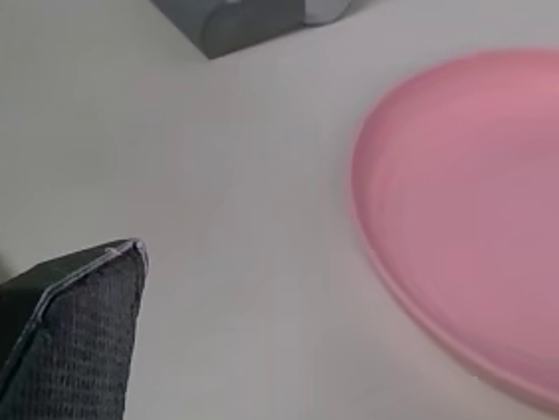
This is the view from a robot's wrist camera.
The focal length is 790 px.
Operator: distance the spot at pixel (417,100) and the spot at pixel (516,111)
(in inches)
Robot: Approximately 1.9 in
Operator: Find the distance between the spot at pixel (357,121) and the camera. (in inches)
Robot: Approximately 13.5 in
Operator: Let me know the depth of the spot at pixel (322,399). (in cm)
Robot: Approximately 24.1 cm
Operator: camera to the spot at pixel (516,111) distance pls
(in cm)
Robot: Approximately 34.6 cm
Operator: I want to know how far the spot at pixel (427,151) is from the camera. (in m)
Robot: Approximately 0.321 m
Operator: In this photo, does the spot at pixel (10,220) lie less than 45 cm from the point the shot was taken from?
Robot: Yes
